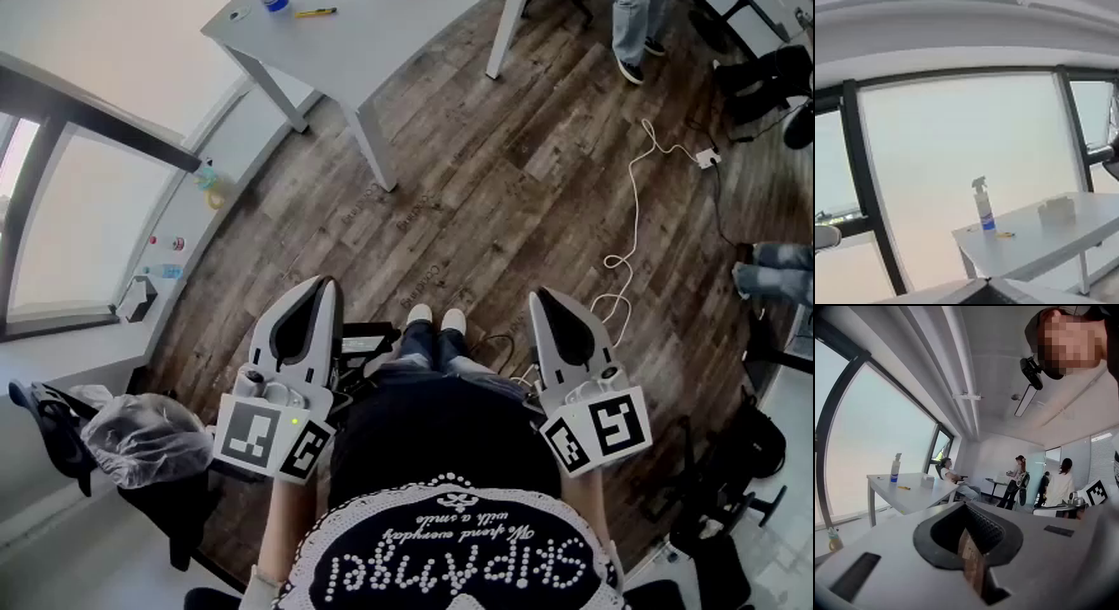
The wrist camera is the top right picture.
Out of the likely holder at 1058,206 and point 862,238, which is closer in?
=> The likely holder at 1058,206
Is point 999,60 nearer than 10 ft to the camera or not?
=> Yes
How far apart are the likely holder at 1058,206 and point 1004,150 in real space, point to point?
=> 2.7 ft
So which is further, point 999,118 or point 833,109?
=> Point 999,118
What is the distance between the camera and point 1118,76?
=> 6.3 ft
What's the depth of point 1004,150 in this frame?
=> 5.1 ft
